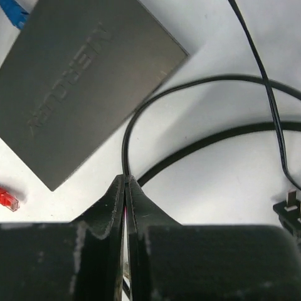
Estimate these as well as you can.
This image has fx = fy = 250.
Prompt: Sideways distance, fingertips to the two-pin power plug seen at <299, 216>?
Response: That's 12.4 centimeters right.

